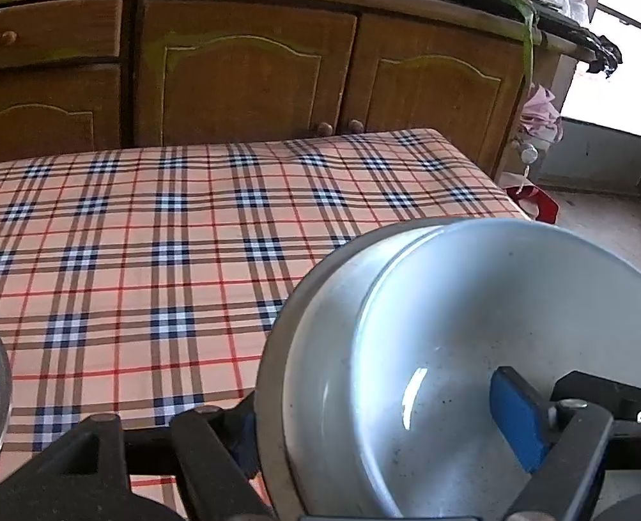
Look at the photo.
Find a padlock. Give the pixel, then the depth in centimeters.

The camera can't see the padlock from here.

Give a pixel on the table, and its distance along the optical axis in centimeters.

[140, 236], 49.6 centimeters

How far does the point at [378, 392] lie from the point of view of this shot? Report lengths in centimeters.

about 12.9 centimeters

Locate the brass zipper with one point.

I can't spot any brass zipper.

